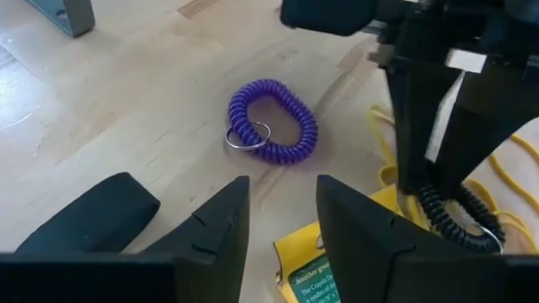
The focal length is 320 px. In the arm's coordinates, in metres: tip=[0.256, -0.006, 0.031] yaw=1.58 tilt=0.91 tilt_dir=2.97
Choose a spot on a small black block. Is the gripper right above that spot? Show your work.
Small black block: at (99, 222)
Spot straight below the gripper: (255, 223)
Error right in the image ~ -0.063 m
Error up in the image ~ -0.009 m
Image right, in the arm's axes = (cos(yaw), sin(yaw)) = (cos(1.58), sin(1.58)) = (-0.009, 1.000)
Image up, in the arm's axes = (-sin(yaw), cos(yaw)) = (-1.000, -0.009)
Move = error right * image right + error up * image up = -0.063 * (-0.009, 1.000) + (-0.009) * (-1.000, -0.009) = (0.010, -0.063) m
New position = tip + move = (0.256, -0.006) + (0.010, -0.063) = (0.266, -0.069) m
Distance to move = sqrt(0.010**2 + (-0.063)**2) = 0.064 m
Lined up (within 0.02 m)? 0.064 >= 0.02, so no
